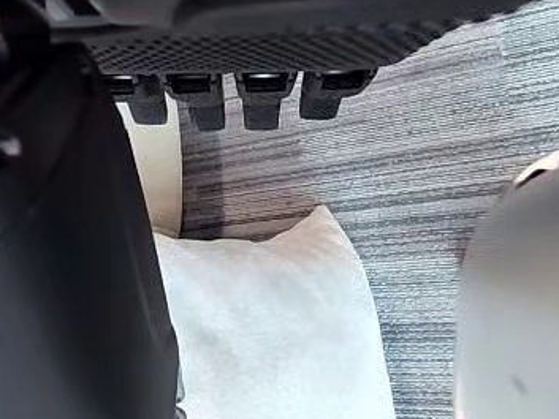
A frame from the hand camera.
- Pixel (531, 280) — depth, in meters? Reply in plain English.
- Relative to the camera, pixel (531, 280) sits at a depth of 0.103 meters.
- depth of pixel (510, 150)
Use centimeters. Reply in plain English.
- The camera is separated from pixel (510, 150) by 57.7 centimeters.
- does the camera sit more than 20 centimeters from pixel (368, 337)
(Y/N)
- Y
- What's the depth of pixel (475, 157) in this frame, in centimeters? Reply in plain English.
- Pixel (475, 157) is at a depth of 58.5 centimeters.
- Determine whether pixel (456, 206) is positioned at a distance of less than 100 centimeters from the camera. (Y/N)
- Y
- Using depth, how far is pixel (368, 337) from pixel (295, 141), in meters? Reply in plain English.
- Straight-line distance, pixel (368, 337) to pixel (295, 141): 0.270 meters.
